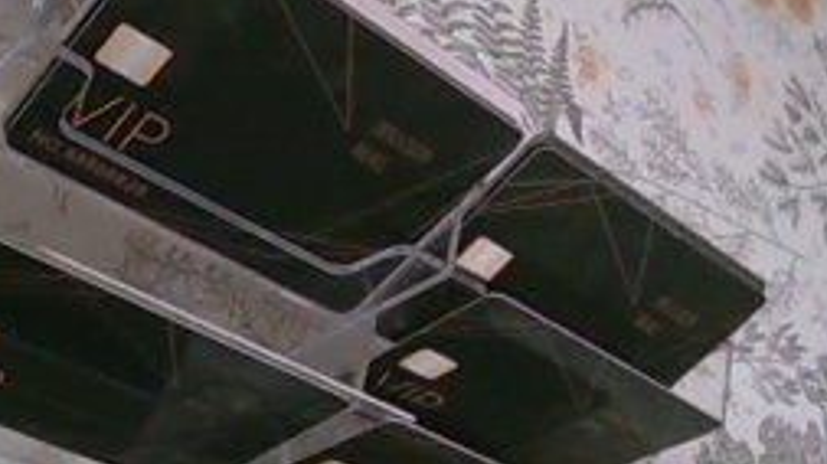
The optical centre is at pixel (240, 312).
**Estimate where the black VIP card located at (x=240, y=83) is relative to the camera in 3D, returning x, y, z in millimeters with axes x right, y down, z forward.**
(0, -41, 226)

